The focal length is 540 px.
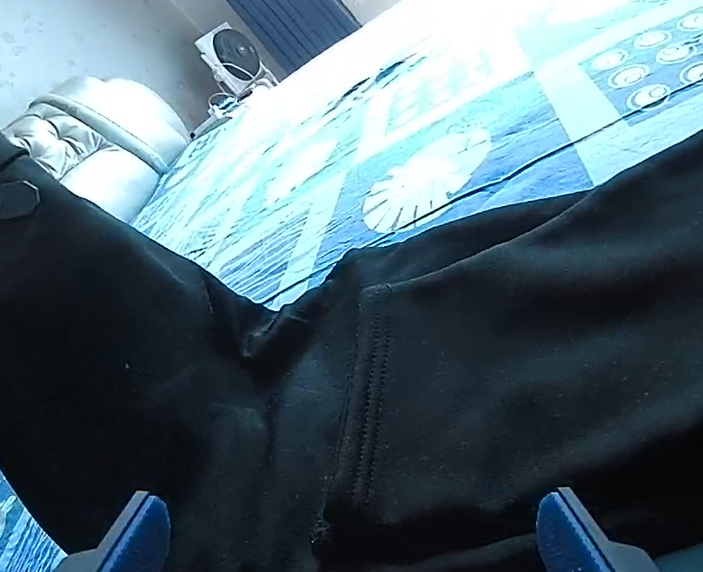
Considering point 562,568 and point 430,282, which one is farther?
point 430,282

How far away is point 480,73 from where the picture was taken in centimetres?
54.4

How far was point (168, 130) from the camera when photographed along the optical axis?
5.922 ft

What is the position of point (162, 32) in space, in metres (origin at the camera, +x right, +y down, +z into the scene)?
(-1.039, -1.440, 2.609)

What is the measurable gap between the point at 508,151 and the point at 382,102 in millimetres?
358

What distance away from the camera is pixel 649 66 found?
334 mm

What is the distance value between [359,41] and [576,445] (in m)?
1.32

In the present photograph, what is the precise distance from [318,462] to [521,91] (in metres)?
0.37

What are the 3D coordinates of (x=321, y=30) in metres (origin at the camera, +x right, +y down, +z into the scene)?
(-0.166, -1.452, 2.780)

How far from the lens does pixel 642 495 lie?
0.13 meters

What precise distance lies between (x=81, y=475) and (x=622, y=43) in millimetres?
507

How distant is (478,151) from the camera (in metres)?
0.40

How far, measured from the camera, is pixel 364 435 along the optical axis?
207mm

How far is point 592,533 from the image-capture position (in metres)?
0.08

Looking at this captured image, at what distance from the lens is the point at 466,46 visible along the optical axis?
2.148 ft

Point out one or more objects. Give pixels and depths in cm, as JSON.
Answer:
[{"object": "padded headboard", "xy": [90, 136], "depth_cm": 155.8}, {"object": "fan", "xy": [234, 57], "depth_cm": 258.7}]

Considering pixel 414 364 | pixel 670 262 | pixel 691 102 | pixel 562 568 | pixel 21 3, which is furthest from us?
pixel 21 3

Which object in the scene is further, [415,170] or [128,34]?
[128,34]
